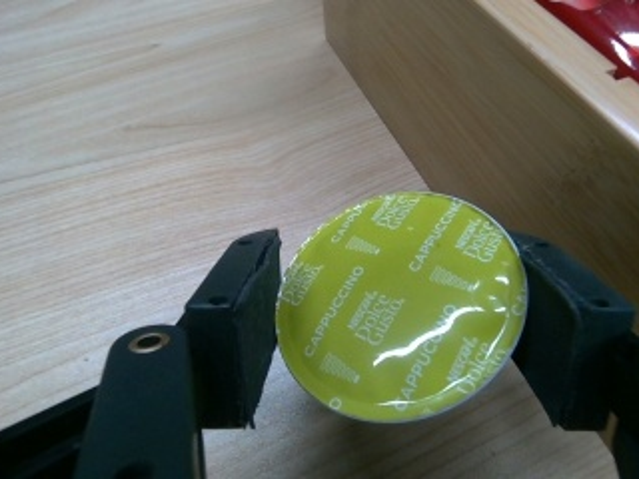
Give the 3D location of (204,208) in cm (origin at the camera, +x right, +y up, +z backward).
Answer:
(-4.3, 1.2, -16.8)

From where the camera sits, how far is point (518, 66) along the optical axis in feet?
0.316

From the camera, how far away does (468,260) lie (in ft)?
0.255

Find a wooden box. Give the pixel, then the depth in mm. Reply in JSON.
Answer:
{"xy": [540, 150], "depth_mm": 99}

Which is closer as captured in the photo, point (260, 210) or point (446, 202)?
point (446, 202)

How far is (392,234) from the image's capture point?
86mm

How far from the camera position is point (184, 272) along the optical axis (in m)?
0.154

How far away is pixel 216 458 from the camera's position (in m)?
0.121

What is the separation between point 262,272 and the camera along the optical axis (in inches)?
3.27

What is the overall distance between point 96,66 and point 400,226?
203mm

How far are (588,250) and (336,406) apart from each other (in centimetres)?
6.8

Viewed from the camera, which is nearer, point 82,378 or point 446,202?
point 446,202

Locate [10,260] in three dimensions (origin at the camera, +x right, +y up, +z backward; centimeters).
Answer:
(-11.1, -0.8, -16.2)

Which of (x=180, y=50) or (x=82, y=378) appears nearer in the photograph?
(x=82, y=378)

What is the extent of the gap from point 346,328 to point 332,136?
122mm

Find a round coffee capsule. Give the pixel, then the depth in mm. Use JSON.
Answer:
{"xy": [402, 304], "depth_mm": 77}

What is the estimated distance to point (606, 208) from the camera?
8.6cm

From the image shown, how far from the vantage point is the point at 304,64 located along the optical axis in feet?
0.696

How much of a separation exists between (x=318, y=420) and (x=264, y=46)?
181 millimetres
